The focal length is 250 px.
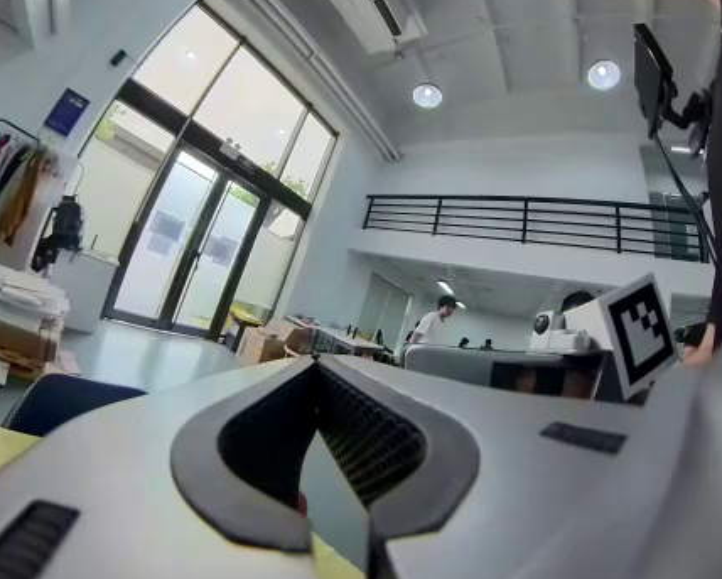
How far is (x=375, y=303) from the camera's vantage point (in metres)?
6.680

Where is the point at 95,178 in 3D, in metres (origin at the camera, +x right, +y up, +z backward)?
(-2.857, 1.076, -1.662)

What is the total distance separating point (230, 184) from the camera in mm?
3122

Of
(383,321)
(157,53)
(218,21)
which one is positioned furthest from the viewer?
(383,321)

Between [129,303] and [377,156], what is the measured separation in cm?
559.1

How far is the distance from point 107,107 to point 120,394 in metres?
3.126

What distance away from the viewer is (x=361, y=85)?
13.694 ft

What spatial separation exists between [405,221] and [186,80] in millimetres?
4481

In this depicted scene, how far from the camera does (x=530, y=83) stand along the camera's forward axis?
3707 millimetres

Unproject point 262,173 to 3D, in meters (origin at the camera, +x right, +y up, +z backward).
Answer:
(-1.511, 1.792, -3.465)

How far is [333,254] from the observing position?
16.037 ft

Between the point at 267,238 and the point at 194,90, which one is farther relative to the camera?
the point at 267,238

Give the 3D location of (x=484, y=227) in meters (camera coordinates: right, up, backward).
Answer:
(2.211, 1.016, -4.320)

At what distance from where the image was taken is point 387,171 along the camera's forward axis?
17.852 feet

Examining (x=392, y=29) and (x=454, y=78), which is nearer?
(x=392, y=29)

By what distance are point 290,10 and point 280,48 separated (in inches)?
26.85

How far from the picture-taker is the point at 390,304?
24.206ft

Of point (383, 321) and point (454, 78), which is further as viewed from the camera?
point (383, 321)

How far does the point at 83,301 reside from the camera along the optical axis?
5.306ft

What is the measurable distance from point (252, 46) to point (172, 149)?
2237mm

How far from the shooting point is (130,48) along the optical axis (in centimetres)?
123.0

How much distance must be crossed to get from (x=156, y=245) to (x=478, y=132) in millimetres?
6085

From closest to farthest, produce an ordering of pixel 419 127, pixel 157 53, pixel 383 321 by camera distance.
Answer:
pixel 157 53
pixel 419 127
pixel 383 321
